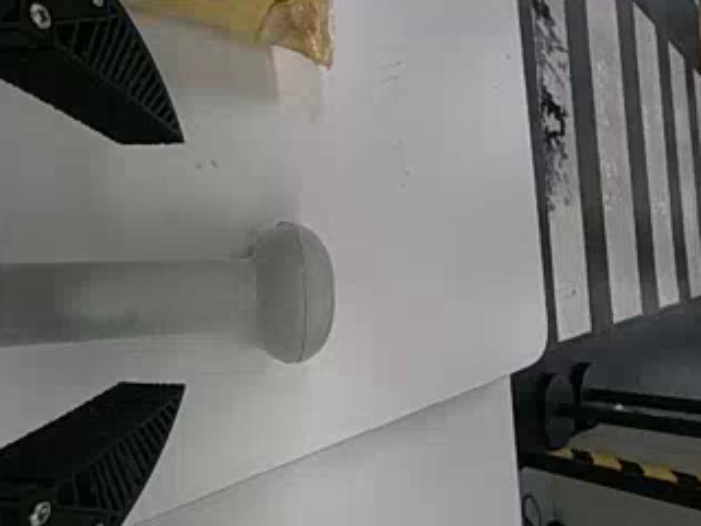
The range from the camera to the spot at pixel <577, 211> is 2.5 m.
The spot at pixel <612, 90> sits 3.0 m from the camera.
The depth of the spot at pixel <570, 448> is 2.1 m.
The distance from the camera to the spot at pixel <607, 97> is 2.9 m.
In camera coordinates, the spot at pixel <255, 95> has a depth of 0.3 m.
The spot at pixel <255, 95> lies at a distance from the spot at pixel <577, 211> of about 2.5 m.
